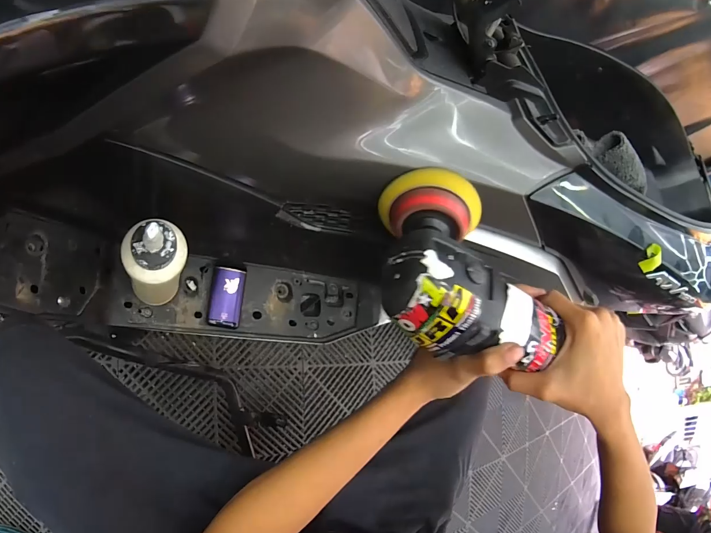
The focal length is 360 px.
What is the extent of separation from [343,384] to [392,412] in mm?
522

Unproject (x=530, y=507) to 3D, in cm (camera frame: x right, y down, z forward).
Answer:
(81.7, 101.6, 115.1)

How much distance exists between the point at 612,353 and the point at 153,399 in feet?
2.335

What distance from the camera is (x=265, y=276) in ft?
1.545

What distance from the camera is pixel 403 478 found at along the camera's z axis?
0.429m

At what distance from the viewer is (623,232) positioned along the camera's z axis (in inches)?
13.05

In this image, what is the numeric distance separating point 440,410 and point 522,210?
31.2 centimetres

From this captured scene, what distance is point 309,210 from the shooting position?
0.369 m

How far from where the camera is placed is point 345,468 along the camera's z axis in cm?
30.2

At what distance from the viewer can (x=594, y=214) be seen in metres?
0.323

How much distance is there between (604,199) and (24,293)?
590 millimetres

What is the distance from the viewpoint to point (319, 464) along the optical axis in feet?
0.949

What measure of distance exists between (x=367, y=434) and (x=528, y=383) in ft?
0.513

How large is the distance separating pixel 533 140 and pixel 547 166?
0.028 meters

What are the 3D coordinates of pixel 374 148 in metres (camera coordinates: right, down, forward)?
(0.017, -0.098, 0.286)

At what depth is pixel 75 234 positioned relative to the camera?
11.58 inches

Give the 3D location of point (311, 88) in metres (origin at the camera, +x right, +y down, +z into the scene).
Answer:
(-0.029, -0.133, 0.242)

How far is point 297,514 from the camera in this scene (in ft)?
0.907
